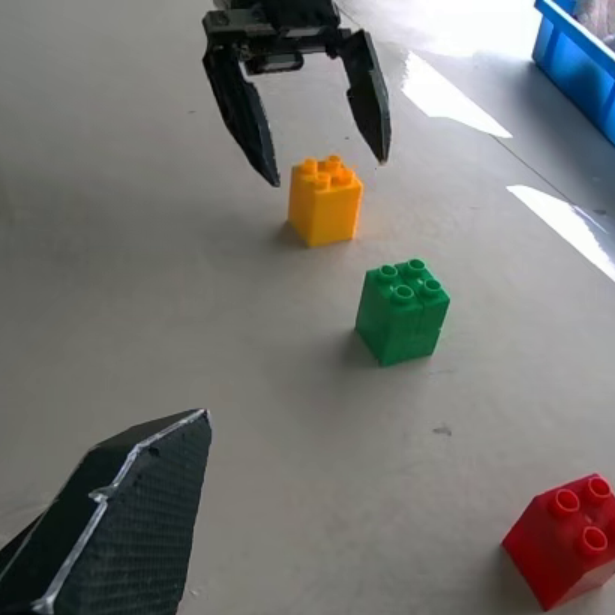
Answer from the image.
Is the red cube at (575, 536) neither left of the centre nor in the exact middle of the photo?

Yes.

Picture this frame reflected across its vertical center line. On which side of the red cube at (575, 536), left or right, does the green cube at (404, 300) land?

Right.

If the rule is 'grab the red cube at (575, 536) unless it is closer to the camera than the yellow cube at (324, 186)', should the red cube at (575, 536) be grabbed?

No.

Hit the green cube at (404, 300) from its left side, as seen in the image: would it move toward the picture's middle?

No.

